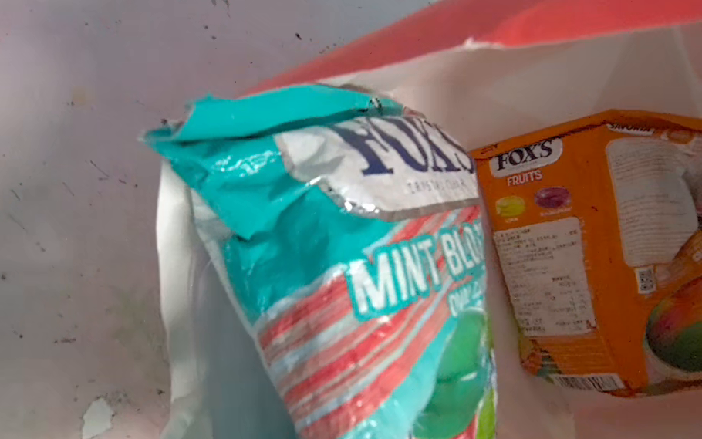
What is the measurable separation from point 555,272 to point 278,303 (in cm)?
19.3

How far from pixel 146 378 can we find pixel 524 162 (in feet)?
0.579

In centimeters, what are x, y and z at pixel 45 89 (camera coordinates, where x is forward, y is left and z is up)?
(17.3, 10.9, 4.3)

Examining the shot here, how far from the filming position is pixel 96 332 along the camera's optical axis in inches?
6.52

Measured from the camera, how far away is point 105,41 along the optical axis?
0.193m

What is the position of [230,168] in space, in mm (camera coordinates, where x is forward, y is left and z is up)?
(87, 21, 8)

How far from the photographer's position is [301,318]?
84 mm

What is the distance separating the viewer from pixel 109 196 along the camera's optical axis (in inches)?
7.07

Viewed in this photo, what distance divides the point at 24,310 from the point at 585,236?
218mm

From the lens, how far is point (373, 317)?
88 millimetres

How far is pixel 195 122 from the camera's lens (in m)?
0.090

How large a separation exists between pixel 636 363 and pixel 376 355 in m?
0.204

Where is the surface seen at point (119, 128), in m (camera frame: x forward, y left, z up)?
(0.188, 0.088, 0.032)

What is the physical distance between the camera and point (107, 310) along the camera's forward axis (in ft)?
0.556

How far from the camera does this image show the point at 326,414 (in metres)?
0.083

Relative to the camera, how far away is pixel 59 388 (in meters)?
0.154
